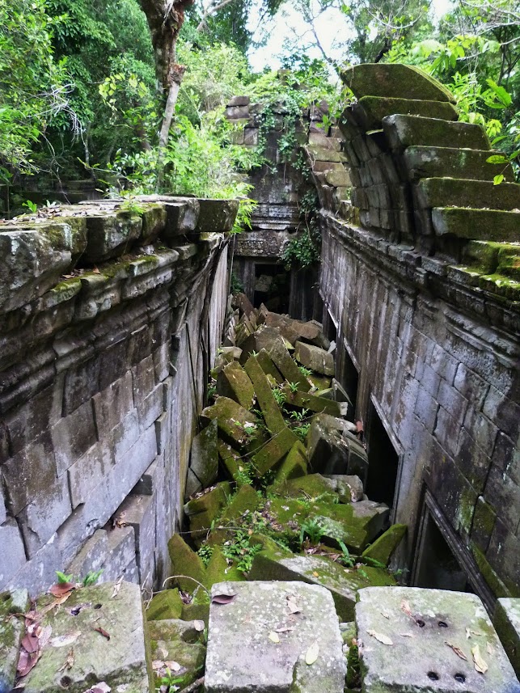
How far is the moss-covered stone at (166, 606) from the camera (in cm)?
293.4
